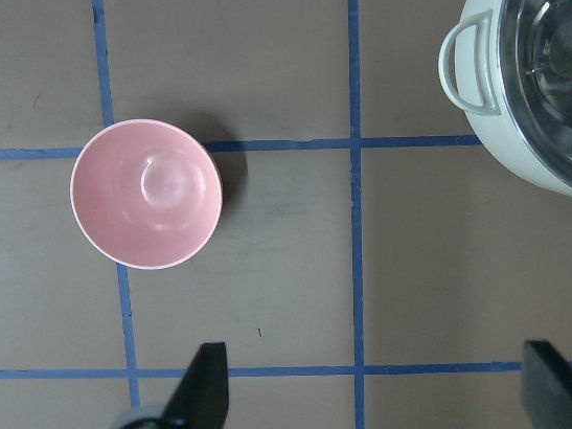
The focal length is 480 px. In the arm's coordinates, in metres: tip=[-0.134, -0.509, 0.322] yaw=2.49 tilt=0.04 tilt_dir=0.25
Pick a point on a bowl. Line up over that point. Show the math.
Bowl: at (146, 187)
Going straight down, the gripper lands at: (354, 193)
Gap right in the image: about -0.203 m
Gap up in the image: about 0.010 m
Image right, in the arm's axes = (cos(yaw), sin(yaw)) = (cos(2.49), sin(2.49)) = (-0.795, 0.606)
Image up, in the arm's axes = (-sin(yaw), cos(yaw)) = (-0.606, -0.795)
Move = gap right * image right + gap up * image up = -0.203 * (-0.795, 0.606) + 0.010 * (-0.606, -0.795) = (0.155, -0.131) m
New position = tip + move = (-0.134, -0.509) + (0.155, -0.131) = (0.021, -0.640) m
Distance to move = sqrt(0.155^2 + (-0.131)^2) = 0.203 m
Lined up already (within 0.02 m)? 0.203 >= 0.02, so no
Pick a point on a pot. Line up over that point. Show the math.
Pot: at (539, 41)
Going straight down, the gripper lands at: (354, 193)
Gap right in the image: about 0.155 m
Gap up in the image: about 0.137 m
Image right, in the arm's axes = (cos(yaw), sin(yaw)) = (cos(2.49), sin(2.49)) = (-0.795, 0.606)
Image up, in the arm's axes = (-sin(yaw), cos(yaw)) = (-0.606, -0.795)
Move = gap right * image right + gap up * image up = 0.155 * (-0.795, 0.606) + 0.137 * (-0.606, -0.795) = (-0.206, -0.015) m
New position = tip + move = (-0.134, -0.509) + (-0.206, -0.015) = (-0.340, -0.524) m
Distance to move = sqrt((-0.206)^2 + (-0.015)^2) = 0.207 m
Lined up already (within 0.02 m)? 0.207 >= 0.02, so no
